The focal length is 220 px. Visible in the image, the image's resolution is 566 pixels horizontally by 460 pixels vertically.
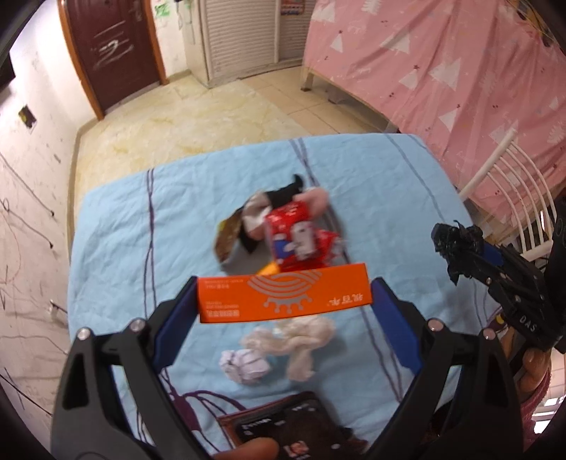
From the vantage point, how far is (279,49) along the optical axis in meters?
1.722

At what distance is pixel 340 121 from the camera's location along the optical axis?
150.4cm

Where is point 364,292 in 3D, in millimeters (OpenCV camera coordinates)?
(41, 36, 106)

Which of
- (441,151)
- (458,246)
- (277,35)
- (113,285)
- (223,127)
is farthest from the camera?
(277,35)

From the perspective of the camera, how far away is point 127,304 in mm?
171

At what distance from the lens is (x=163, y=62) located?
1538 millimetres

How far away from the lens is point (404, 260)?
0.217 meters

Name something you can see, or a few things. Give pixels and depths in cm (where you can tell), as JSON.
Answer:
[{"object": "red snack wrapper", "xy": [300, 240], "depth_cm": 17.3}, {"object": "long orange box", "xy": [283, 298], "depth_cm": 10.2}, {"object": "blue table", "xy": [141, 219], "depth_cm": 21.6}, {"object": "brown wrapper", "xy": [227, 235], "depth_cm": 17.7}, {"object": "white chair", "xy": [513, 184]}]

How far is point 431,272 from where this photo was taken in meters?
0.211

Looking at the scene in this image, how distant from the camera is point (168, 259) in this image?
20.0 cm

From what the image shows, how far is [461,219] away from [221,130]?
1.492 m

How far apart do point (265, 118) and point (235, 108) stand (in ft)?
0.943

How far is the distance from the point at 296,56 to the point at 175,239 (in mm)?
2563

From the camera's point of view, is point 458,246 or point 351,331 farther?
point 351,331

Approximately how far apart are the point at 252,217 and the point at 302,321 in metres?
0.100

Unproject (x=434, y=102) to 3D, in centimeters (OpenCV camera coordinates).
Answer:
(85.3, -69.7, 90.0)

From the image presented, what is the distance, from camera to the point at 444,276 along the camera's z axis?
20.8 centimetres

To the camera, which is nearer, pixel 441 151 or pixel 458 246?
pixel 458 246
